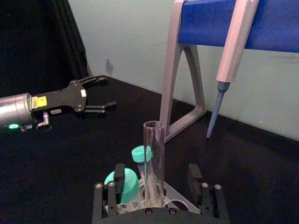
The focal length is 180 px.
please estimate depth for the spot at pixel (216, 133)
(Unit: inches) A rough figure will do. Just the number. 16
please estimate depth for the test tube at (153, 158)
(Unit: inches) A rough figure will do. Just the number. 6
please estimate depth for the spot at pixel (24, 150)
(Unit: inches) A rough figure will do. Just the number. 17
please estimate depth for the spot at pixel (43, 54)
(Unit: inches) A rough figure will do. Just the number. 34
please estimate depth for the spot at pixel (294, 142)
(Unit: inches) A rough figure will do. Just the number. 14
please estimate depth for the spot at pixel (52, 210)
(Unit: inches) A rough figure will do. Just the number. 12
